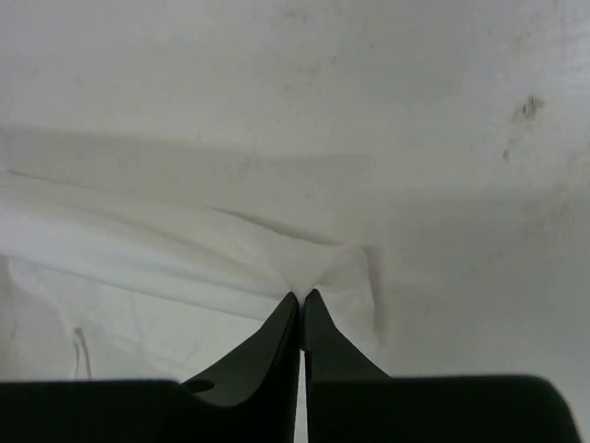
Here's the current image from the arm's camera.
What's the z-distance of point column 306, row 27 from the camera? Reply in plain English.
Along the camera's viewing axis, point column 306, row 27 is 8.3 inches out.
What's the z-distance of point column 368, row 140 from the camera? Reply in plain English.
Along the camera's viewing axis, point column 368, row 140 is 7.9 inches out.
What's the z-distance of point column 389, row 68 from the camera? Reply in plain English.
Along the camera's viewing axis, point column 389, row 68 is 7.5 inches out.
